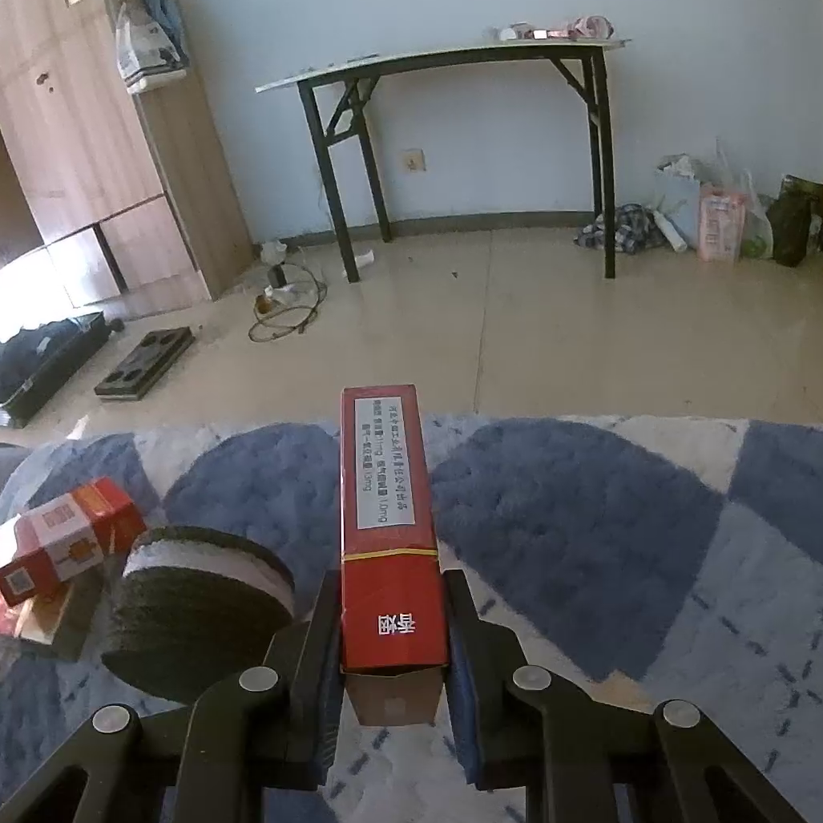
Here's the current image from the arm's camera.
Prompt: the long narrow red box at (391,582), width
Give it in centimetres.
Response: 2.1

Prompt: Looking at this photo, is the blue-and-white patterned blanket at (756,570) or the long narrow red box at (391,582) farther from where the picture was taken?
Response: blue-and-white patterned blanket

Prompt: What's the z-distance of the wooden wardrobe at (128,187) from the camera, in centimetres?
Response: 140.0

